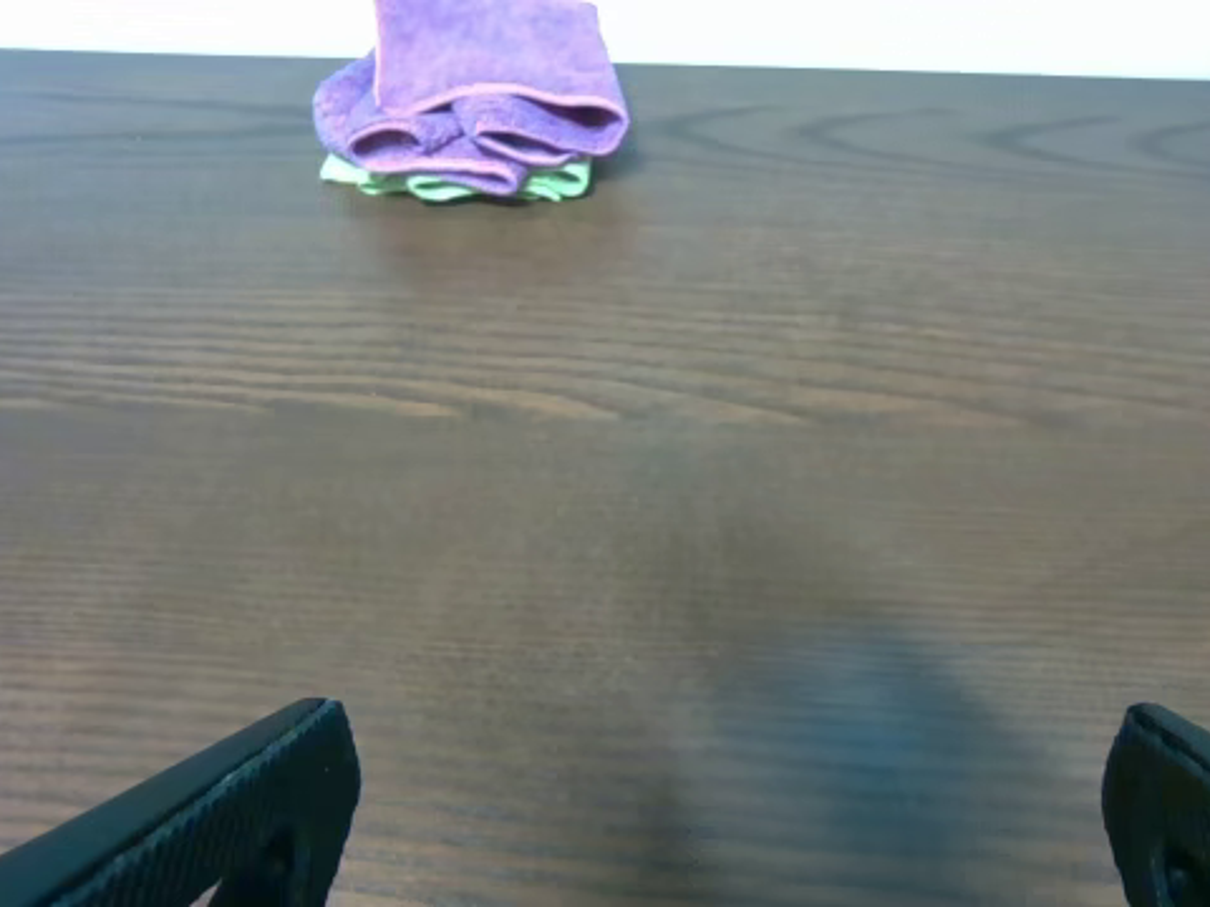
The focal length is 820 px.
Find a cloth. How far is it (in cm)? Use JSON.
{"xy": [480, 99], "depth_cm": 39.2}
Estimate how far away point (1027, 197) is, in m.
0.44
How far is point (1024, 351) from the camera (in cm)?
35.2
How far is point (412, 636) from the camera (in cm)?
25.1
